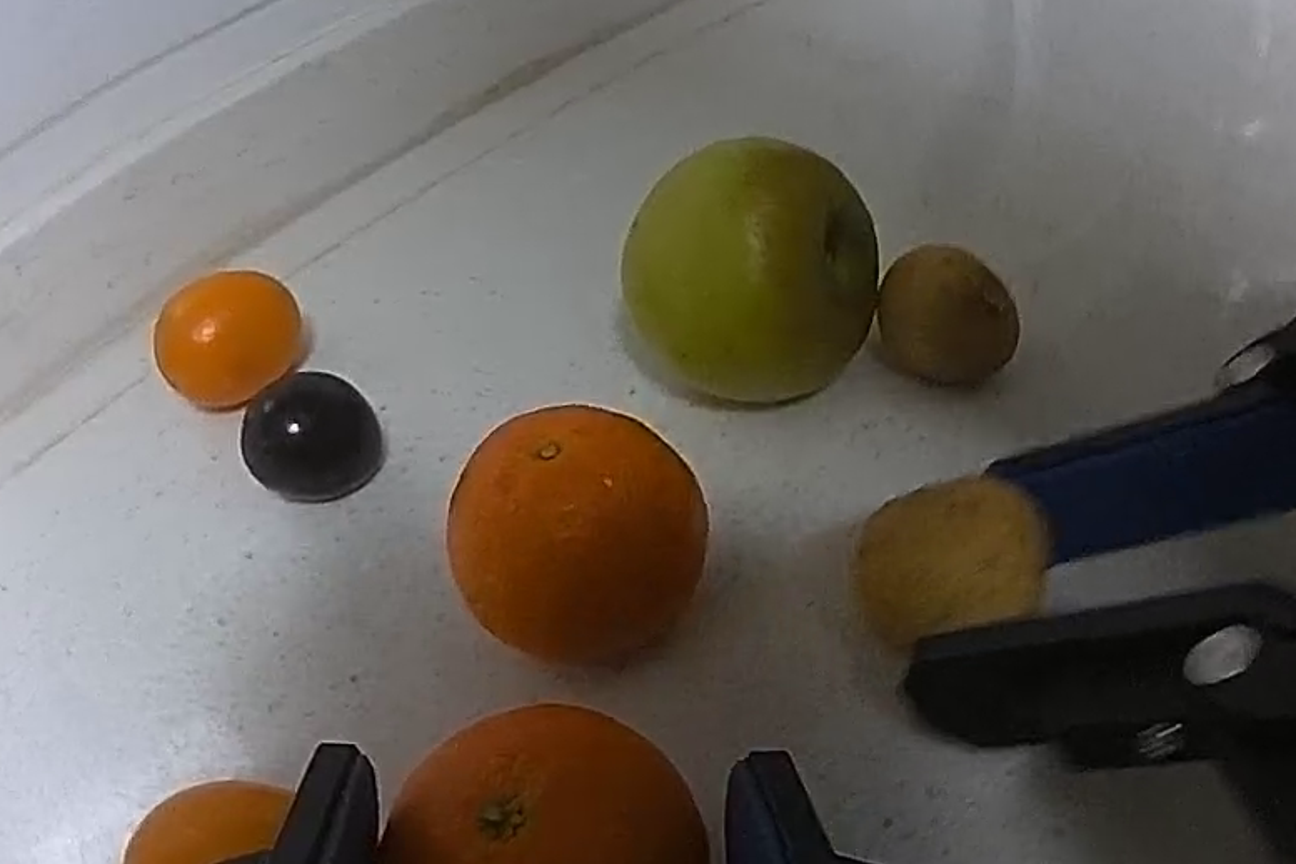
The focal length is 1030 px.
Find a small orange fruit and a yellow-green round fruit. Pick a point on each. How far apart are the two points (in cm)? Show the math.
Small orange fruit: pixel (576, 537), depth ≈ 14.4 cm
Yellow-green round fruit: pixel (751, 252), depth ≈ 16.6 cm
Offset in the image plane ≈ 5.6 cm
Depth offset = 16.6 - 14.4 = 2.2 cm
Total distance = sqrt(offset in the image plane^2 + depth offset^2) = sqrt(5.6^2 + 2.2^2) = 6.0 cm
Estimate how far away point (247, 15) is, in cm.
26.9
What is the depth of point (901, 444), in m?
0.180
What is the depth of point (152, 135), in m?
0.259
